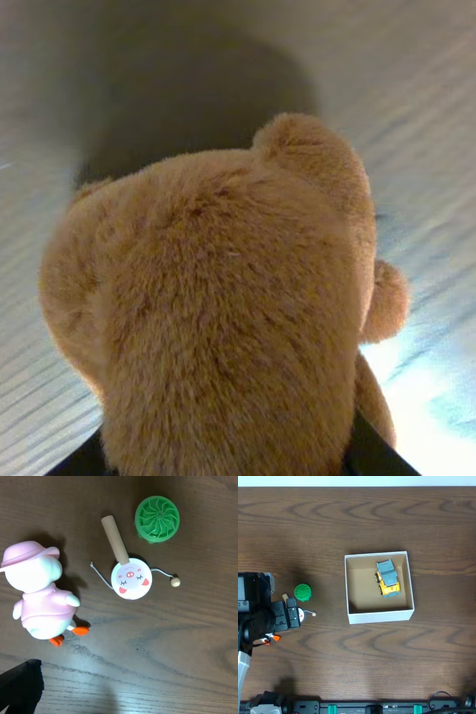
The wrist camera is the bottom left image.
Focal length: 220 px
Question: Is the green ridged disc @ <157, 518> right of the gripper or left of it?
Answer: Right.

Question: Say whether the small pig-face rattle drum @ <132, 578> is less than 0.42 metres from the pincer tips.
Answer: Yep.

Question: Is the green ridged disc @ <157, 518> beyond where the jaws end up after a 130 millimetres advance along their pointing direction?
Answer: Yep.

